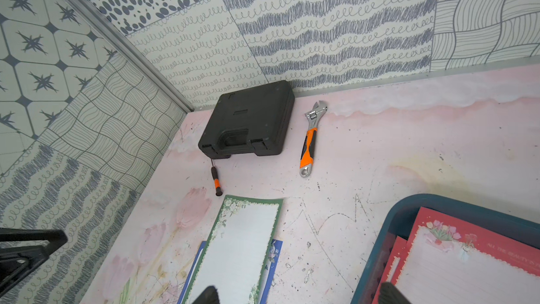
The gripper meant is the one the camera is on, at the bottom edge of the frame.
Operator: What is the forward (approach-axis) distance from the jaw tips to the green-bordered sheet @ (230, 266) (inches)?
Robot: About 9.7 inches, forward only.
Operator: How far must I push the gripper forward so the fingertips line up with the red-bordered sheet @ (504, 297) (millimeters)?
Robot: Something like 108 millimeters.
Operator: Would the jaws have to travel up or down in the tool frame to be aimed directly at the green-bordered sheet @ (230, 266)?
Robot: The gripper should go down.
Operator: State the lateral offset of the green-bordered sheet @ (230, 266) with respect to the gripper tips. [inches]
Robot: That's 5.2 inches left.
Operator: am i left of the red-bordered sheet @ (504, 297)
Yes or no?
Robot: Yes.
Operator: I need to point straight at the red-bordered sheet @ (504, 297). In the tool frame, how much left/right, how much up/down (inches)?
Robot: It's 9.6 inches right and 5.9 inches down.
